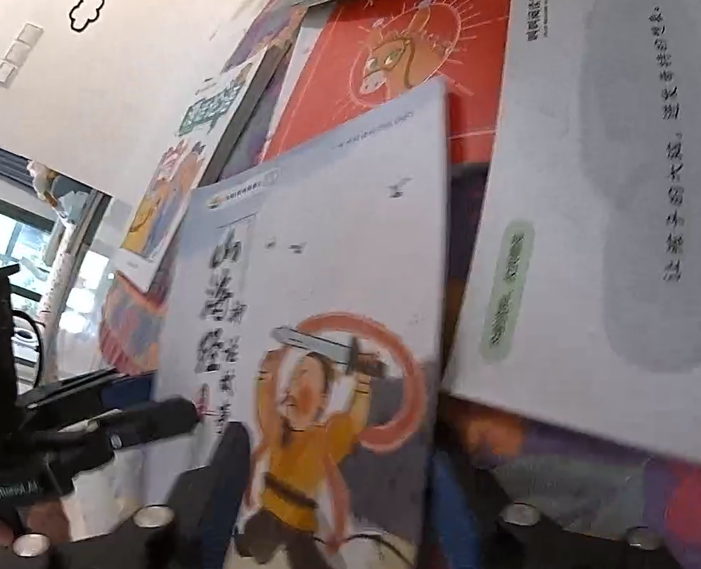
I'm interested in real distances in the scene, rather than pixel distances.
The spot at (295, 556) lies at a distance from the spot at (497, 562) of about 8 cm.
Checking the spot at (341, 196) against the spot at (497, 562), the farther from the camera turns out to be the spot at (341, 196).
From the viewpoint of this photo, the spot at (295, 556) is 12 cm away.
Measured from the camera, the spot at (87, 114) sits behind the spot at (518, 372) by 119 cm.
